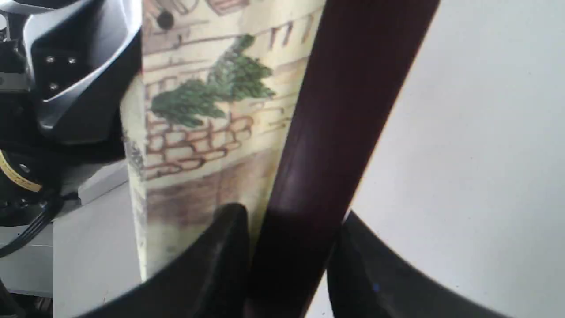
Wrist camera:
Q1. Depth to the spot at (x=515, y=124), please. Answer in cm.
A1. about 25.0 cm

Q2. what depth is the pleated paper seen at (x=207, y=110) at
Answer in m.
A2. about 0.101 m

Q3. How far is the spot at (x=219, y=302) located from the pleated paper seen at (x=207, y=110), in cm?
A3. about 4.6 cm

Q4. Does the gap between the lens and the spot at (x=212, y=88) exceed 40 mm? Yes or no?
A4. yes

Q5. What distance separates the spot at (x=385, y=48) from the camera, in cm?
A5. about 8.2 cm

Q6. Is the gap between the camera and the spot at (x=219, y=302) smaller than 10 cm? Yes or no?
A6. yes

